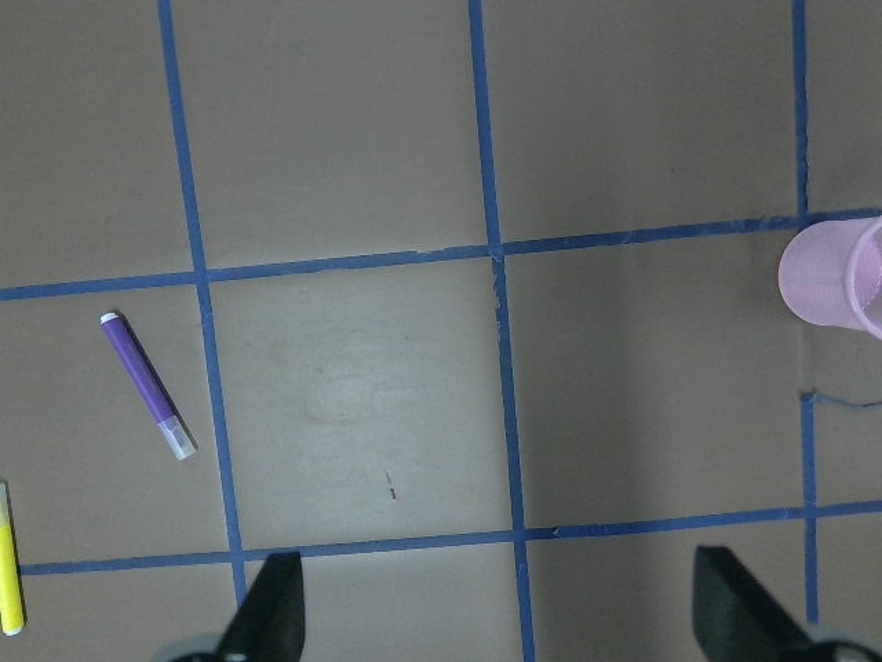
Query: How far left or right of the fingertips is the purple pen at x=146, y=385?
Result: Left by 260 mm
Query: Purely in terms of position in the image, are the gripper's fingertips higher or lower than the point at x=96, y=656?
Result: Higher
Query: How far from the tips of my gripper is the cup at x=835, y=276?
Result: Roughly 371 mm
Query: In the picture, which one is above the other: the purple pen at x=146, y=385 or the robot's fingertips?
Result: The purple pen at x=146, y=385
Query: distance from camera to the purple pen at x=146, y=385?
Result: Roughly 526 mm
